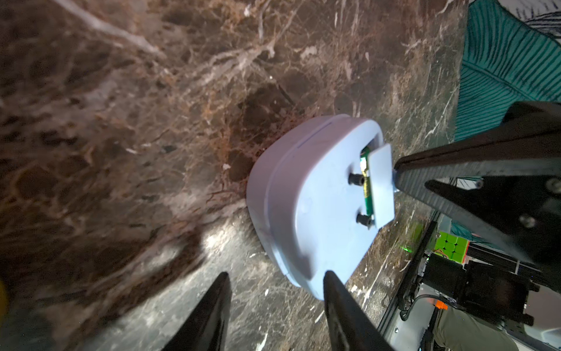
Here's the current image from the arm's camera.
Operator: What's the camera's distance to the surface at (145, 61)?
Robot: 7.4 cm
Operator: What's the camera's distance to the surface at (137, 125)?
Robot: 7.6 cm
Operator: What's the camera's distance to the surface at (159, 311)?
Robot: 9.3 cm
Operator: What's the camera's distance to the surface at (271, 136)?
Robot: 11.8 cm
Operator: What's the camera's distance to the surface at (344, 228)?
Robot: 10.7 cm
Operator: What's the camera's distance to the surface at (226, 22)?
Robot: 9.0 cm
